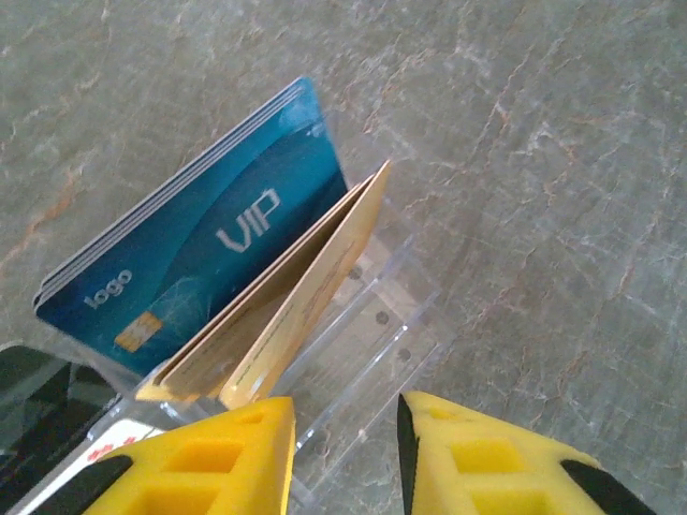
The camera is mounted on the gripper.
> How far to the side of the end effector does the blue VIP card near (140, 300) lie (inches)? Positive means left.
2.1
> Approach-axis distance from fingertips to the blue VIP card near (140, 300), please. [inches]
0.9
